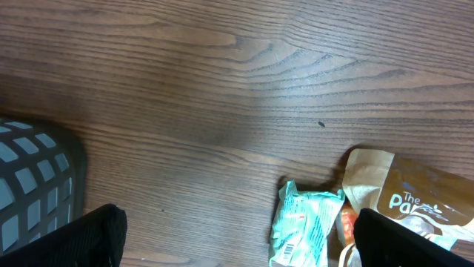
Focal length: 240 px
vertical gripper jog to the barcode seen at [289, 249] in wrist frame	Down by 0.177 m.
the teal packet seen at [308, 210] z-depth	0.265 m.
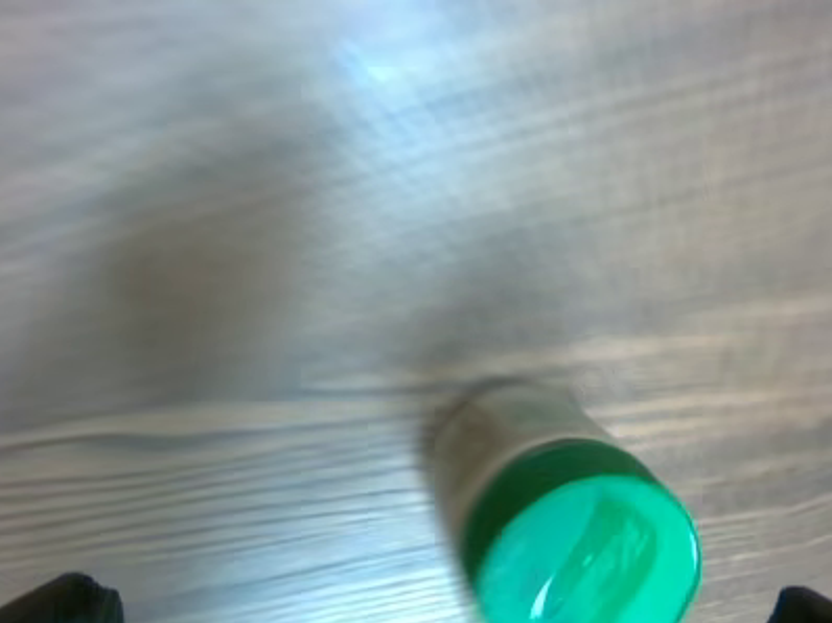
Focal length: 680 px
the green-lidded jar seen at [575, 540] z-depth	0.184 m.
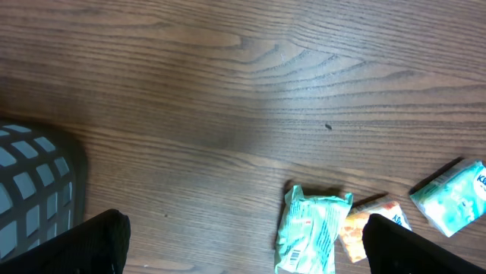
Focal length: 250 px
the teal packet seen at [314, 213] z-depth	0.268 m.
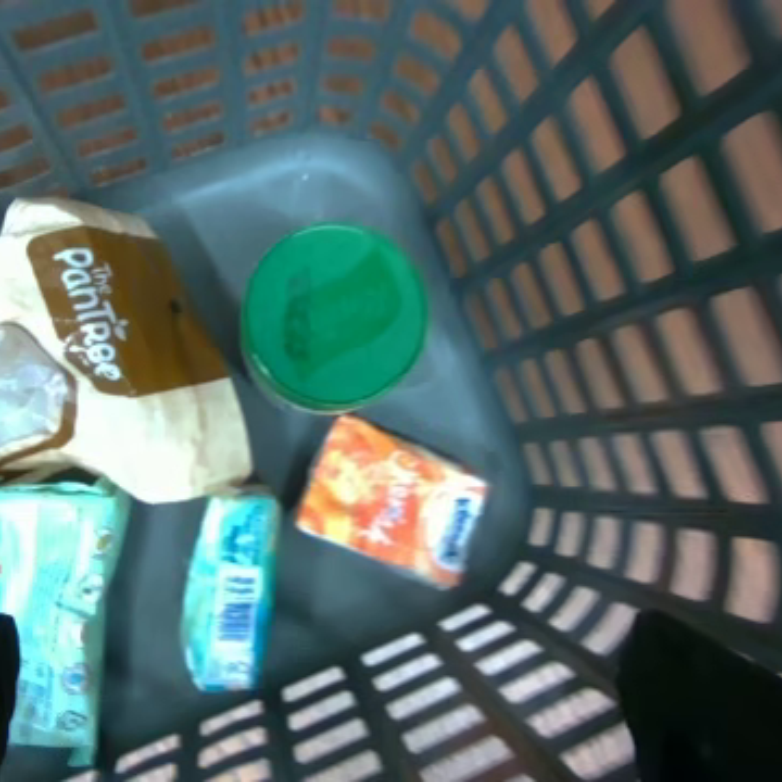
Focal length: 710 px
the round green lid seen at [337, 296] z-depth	0.246 m.
